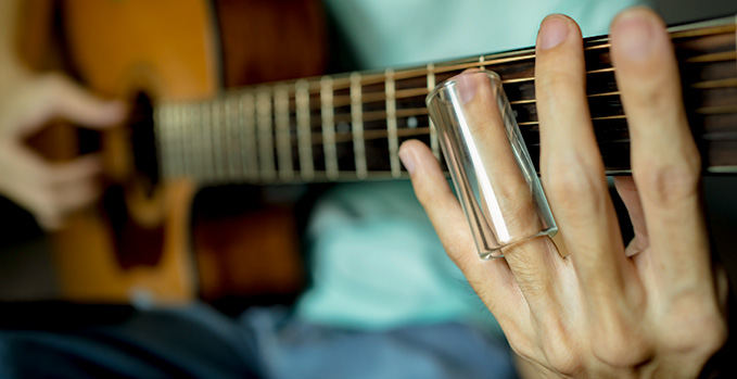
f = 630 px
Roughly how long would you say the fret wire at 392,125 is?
45 mm

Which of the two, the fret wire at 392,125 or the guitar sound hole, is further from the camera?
the guitar sound hole

